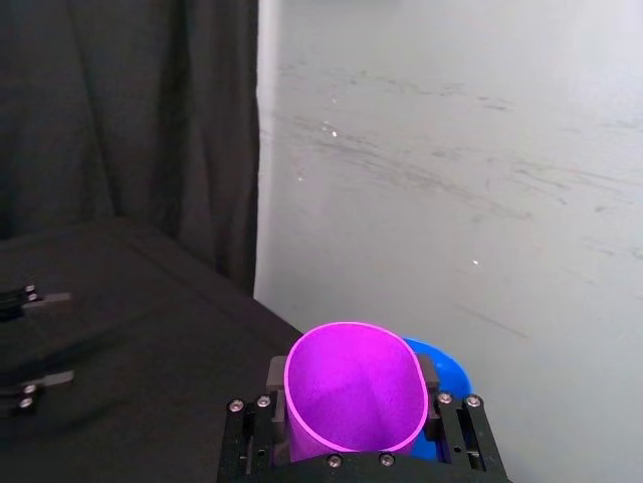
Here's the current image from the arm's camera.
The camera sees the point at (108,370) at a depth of 429 mm.
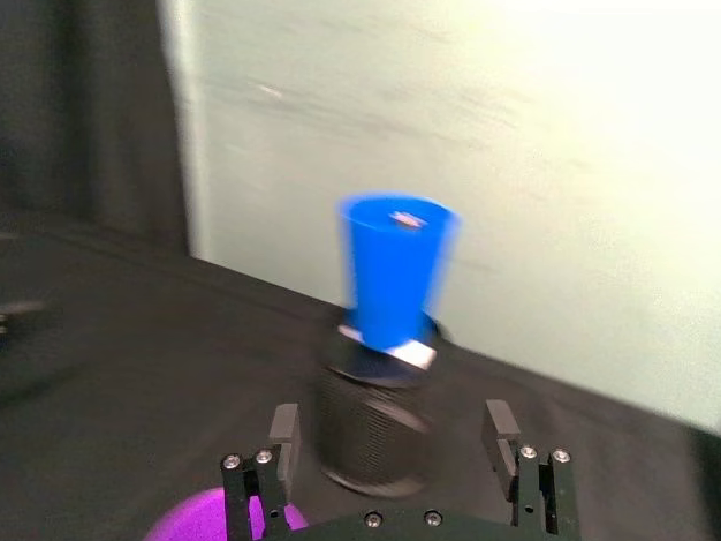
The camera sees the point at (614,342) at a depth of 678 mm.
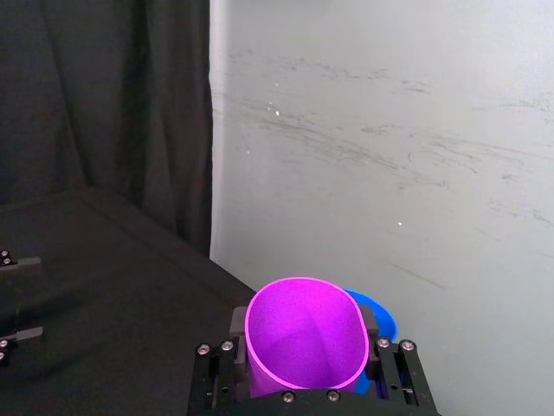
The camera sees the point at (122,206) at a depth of 693 mm.
